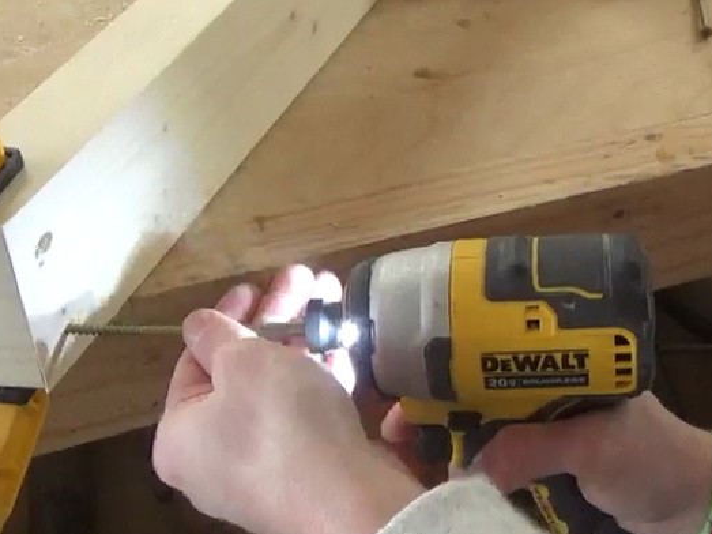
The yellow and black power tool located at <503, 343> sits 67.4cm from the camera.
